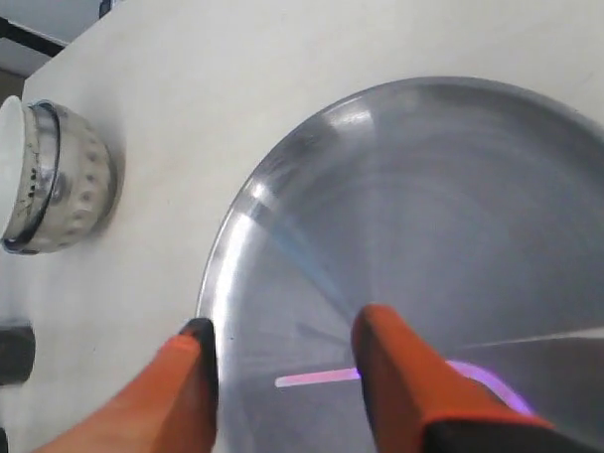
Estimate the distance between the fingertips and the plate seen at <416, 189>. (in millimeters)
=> Approx. 138 mm.
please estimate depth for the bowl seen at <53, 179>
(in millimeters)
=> Approx. 391 mm.
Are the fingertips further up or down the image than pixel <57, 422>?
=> Up.
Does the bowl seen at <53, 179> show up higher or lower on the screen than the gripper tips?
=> Higher.
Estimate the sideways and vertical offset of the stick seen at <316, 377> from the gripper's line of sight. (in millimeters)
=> 17 mm right, then 96 mm down.
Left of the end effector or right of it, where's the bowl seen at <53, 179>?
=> Left.
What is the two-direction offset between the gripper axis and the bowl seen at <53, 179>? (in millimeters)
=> 182 mm left, then 34 mm down.
